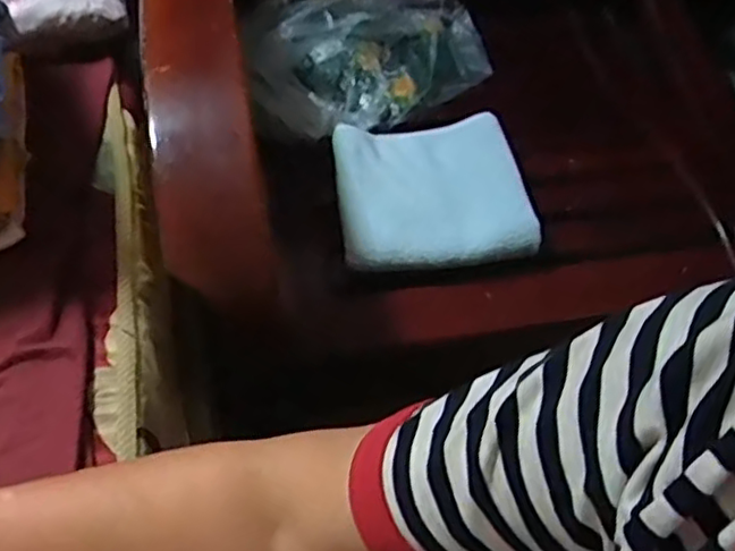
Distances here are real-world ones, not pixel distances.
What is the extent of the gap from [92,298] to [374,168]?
12.37 inches

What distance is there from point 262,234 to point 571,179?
0.385 meters

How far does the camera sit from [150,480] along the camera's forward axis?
1.244ft

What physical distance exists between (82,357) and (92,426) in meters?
0.049

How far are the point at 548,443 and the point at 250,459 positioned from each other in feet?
0.556

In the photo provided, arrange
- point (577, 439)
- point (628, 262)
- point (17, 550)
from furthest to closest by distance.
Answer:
point (628, 262) > point (17, 550) > point (577, 439)

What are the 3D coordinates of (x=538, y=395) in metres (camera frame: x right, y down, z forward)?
(0.067, 0.047, 0.288)

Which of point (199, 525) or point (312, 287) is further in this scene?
point (312, 287)

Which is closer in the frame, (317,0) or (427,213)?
(427,213)

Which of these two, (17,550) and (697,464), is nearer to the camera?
(697,464)

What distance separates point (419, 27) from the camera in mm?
934

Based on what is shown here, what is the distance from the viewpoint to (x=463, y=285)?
2.280ft

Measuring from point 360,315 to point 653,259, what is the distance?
11.78 inches

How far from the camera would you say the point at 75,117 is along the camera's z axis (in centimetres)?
63.0

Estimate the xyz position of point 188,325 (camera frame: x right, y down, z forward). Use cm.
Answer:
(-15.4, 4.3, 63.6)

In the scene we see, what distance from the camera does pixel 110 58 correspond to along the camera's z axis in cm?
68.8

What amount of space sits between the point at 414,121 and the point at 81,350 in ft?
1.608

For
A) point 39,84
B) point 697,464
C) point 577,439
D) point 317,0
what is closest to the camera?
point 697,464

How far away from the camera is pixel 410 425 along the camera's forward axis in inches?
13.16

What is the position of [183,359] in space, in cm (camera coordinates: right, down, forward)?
(-16.2, 7.4, 64.9)

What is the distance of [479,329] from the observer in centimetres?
68.9

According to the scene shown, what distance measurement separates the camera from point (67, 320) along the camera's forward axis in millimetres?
532

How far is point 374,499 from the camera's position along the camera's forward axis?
328mm
